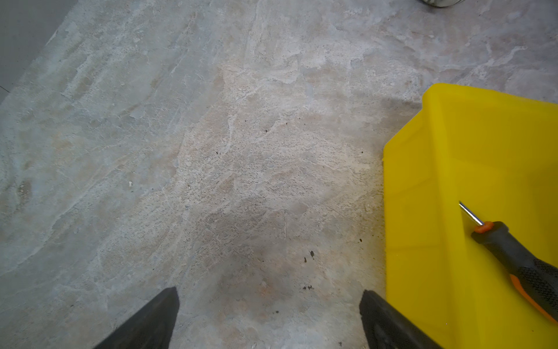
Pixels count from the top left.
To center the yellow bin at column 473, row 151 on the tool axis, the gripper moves 20 cm right and 2 cm up.
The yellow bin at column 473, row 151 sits 23 cm from the gripper's fingertips.
